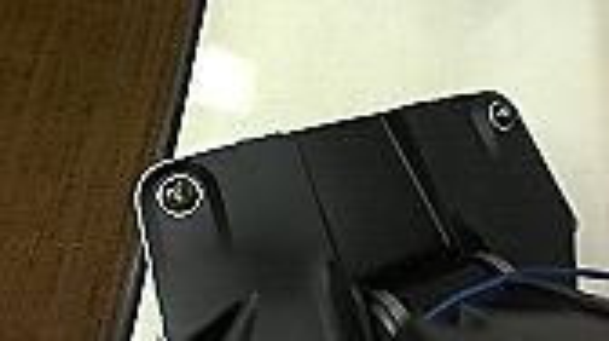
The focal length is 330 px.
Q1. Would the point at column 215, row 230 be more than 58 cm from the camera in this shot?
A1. no

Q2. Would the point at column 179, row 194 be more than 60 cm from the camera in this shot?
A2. no

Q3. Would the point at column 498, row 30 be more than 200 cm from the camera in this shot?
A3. no

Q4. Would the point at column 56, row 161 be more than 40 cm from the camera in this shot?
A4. yes

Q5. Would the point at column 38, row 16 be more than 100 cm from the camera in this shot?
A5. no

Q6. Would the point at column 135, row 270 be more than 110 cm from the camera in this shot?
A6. no

